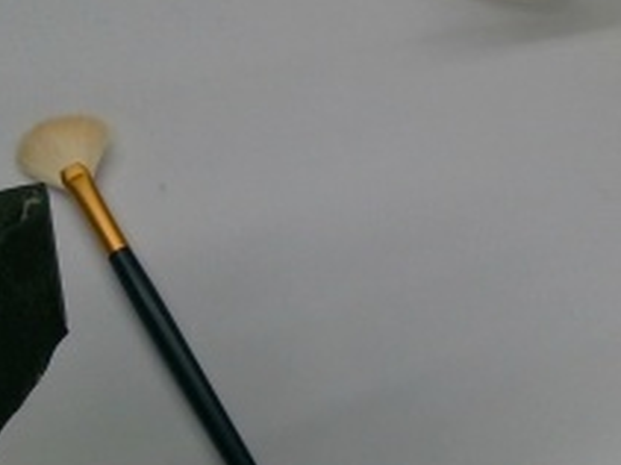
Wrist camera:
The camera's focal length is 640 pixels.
What depth would a depth sensor at the camera report for the spot at 154,304, in cm?
18.6 centimeters
the camera and the spot at 7,122 less than 30 centimeters apart?
Yes
What is the Euclidean distance between the spot at 531,222 and the brush @ 175,336, in cm?
13.5 centimeters
Does the spot at 531,222 appear closer to the camera than the brush @ 175,336 in this picture?
No
Work out how far the spot at 207,242 is from the camera's viewpoint. Measure in cm.
20.6 centimeters
